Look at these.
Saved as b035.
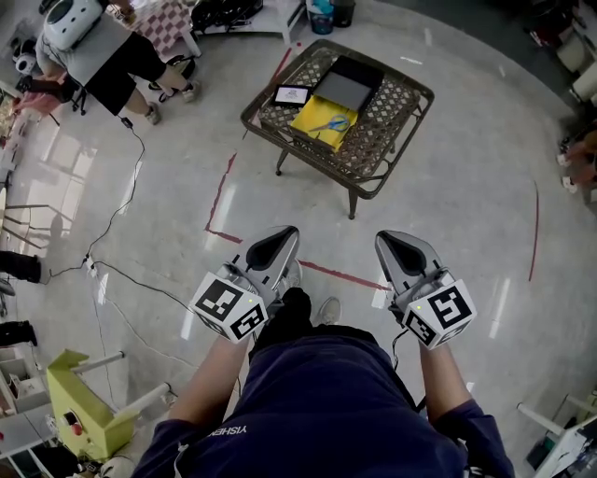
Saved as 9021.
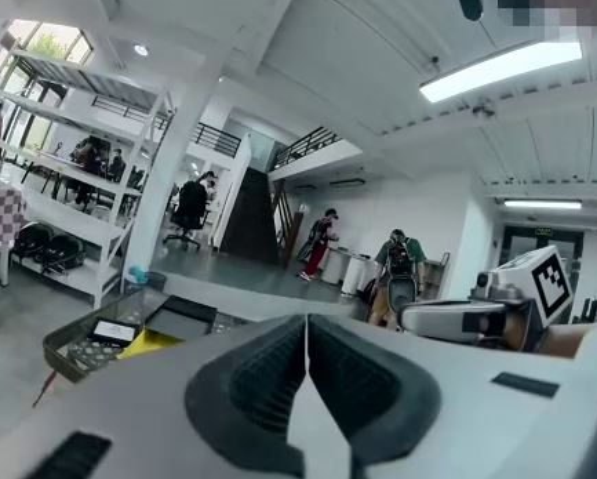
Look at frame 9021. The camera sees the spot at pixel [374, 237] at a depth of 12.8 ft.
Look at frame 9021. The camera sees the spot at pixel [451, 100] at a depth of 5.0 ft.
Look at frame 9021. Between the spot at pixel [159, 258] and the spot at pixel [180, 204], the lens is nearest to the spot at pixel [159, 258].
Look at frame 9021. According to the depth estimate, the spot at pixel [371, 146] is 8.9 ft from the camera.
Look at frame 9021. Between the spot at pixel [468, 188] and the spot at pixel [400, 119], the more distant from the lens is the spot at pixel [468, 188].
